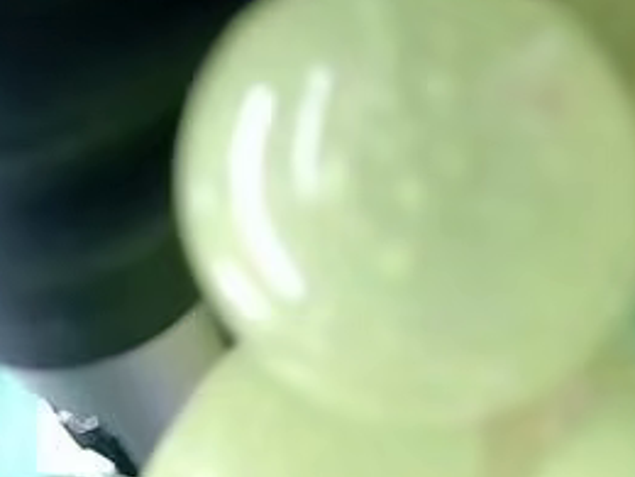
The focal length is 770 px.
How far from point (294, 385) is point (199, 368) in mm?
31

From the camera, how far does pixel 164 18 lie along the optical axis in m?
0.062

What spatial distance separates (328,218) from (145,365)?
4.4 centimetres

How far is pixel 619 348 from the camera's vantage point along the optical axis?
2.44 inches

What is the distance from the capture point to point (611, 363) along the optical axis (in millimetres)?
62

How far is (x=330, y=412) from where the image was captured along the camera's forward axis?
64mm

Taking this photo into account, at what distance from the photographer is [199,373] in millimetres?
91

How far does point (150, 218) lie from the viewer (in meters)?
0.074

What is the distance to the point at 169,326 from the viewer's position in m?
0.086

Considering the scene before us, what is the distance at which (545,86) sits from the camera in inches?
2.04

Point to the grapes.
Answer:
(621, 277)

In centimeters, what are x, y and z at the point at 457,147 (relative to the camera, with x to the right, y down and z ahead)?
(0.9, -0.6, 5.1)

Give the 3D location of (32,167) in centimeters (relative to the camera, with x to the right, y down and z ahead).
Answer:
(-2.3, -0.6, 6.7)
